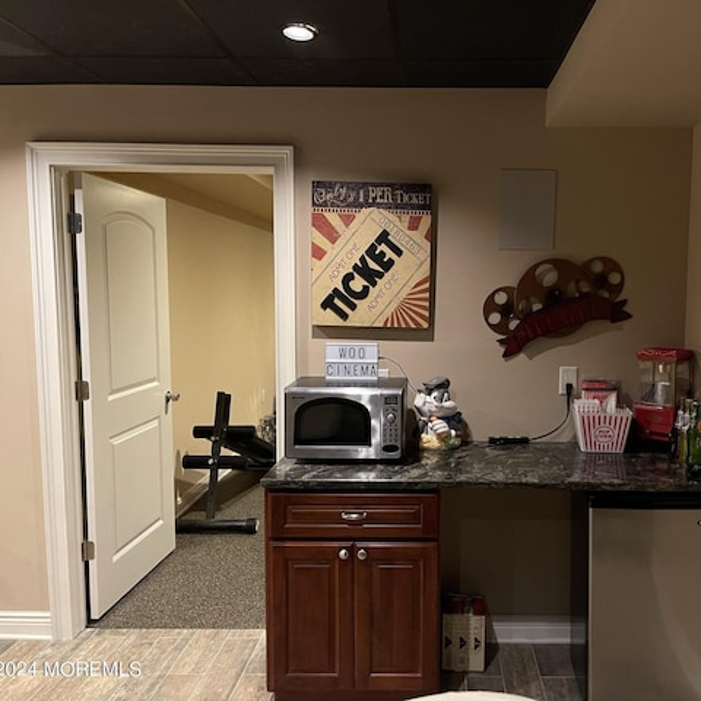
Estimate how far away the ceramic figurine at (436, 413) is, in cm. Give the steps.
Edges: (434, 378), (446, 448)
Physical size ~ 29.4 cm
Apparent size = sqrt((446 - 434)**2 + (448 - 378)**2) = 71 px
Focal length ~ 630 px
Depth = focal length * physical size / apparent size = 630 * 29.4 / 71 = 260.9 cm
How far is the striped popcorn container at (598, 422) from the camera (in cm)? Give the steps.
Edges: (572, 414), (633, 414)
Physical size ~ 25.0 cm
Apparent size = 633 - 572 = 61 px
Depth = focal length * physical size / apparent size = 630 * 25.0 / 61 = 258.2 cm
